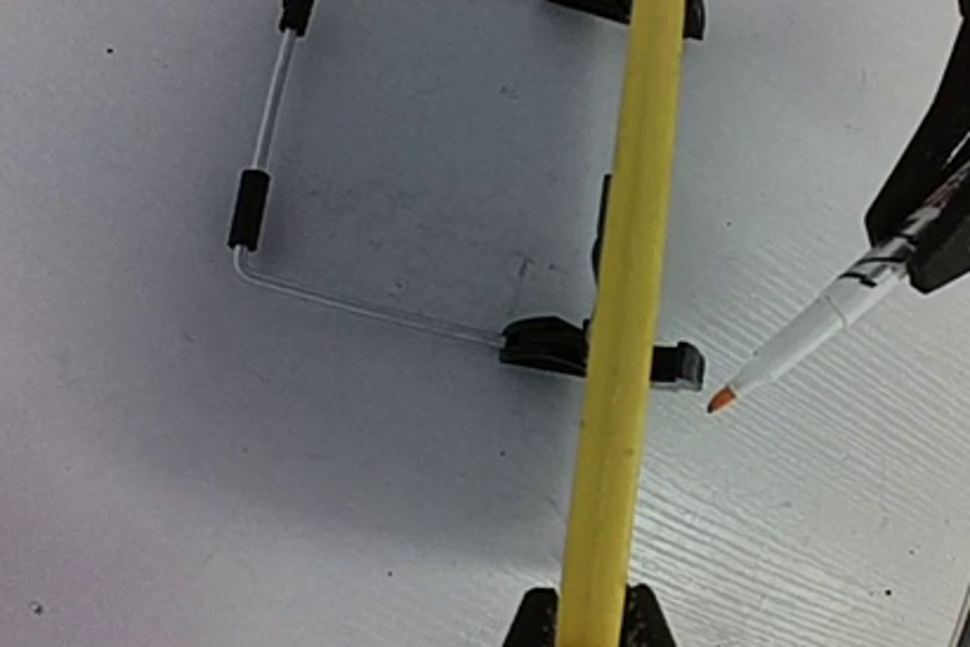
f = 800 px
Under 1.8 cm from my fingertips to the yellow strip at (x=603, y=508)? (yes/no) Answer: no
